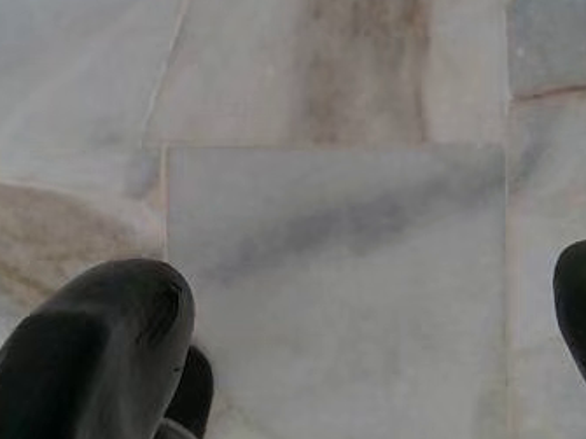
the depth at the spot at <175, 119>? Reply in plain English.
The spot at <175, 119> sits 64.0 centimeters from the camera.
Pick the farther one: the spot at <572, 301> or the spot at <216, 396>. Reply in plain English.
Of the spot at <572, 301> and the spot at <216, 396>, the more remote from the camera is the spot at <216, 396>.
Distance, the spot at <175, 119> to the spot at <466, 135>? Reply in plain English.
A straight line from the spot at <175, 119> to the spot at <466, 135> would be 26.8 centimeters long.
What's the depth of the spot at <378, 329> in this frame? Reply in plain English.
In camera coordinates, the spot at <378, 329> has a depth of 65.2 centimeters.
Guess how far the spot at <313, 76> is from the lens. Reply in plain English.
The distance from the camera to the spot at <313, 76> is 65.4 centimeters.
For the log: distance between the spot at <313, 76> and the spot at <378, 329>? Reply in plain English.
The direct distance between the spot at <313, 76> and the spot at <378, 329> works out to 24.0 centimeters.
